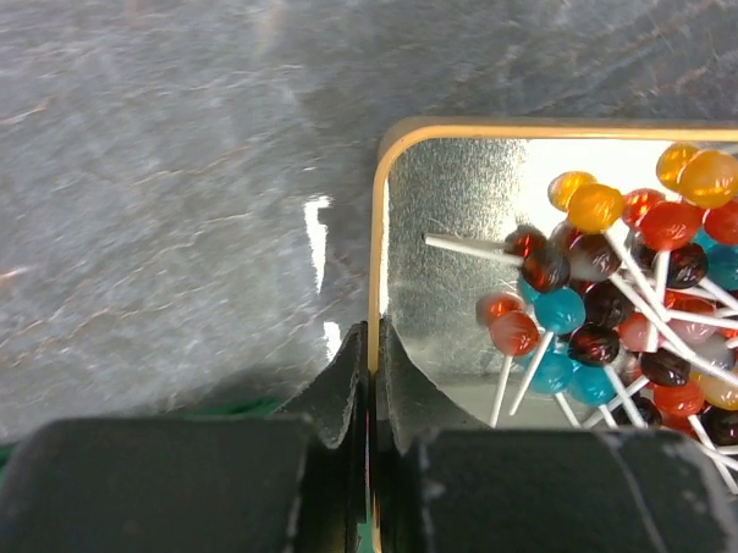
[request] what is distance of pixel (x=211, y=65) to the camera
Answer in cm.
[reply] About 18.3 cm.
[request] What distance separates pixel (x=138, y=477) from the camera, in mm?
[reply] About 32 mm.
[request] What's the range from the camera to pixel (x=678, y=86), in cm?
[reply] About 18.3 cm.
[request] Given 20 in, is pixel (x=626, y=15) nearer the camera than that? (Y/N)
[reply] Y.
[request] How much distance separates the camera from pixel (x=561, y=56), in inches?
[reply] About 7.1 in.
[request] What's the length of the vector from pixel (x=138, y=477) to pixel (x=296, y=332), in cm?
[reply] About 17.7 cm.
